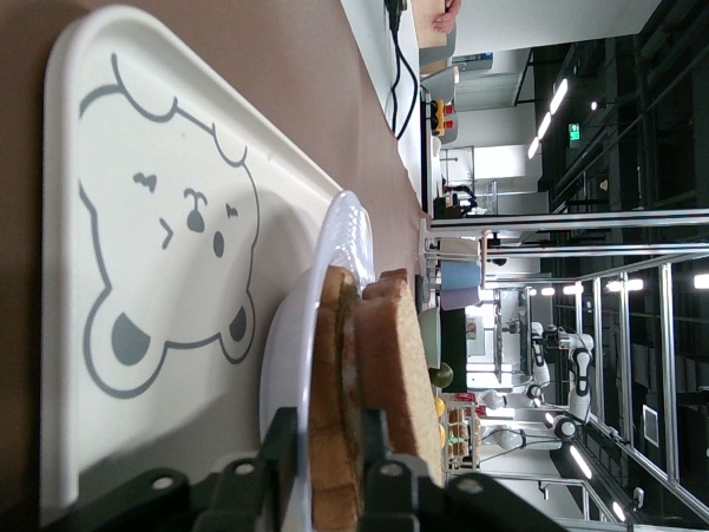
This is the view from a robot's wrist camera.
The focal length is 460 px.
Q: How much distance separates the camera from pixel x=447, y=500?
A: I'd say 107 mm.
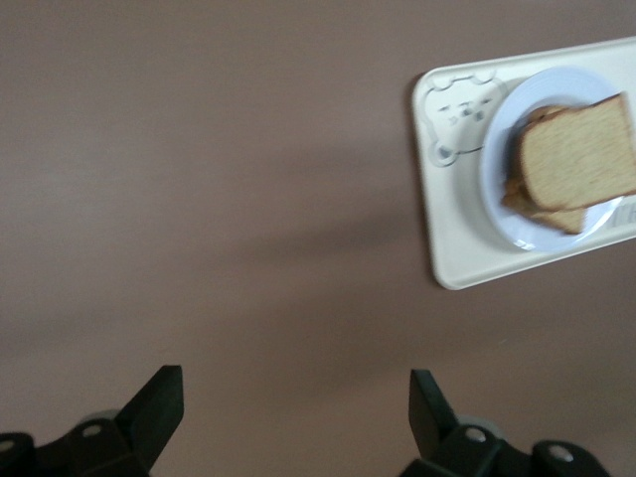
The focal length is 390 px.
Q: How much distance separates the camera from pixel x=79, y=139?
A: I'd say 369 mm.
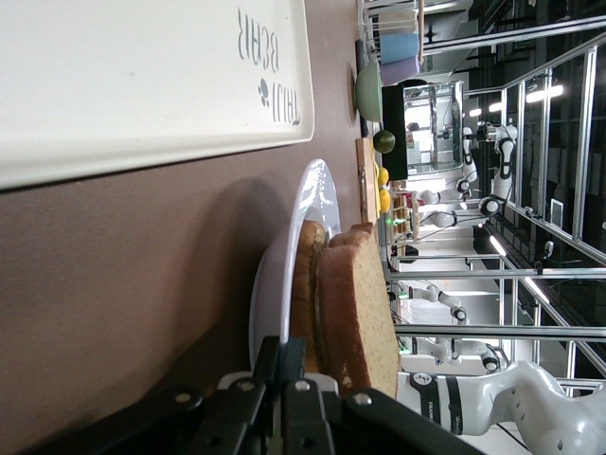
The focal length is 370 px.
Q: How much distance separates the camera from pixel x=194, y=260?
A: I'd say 166 mm.
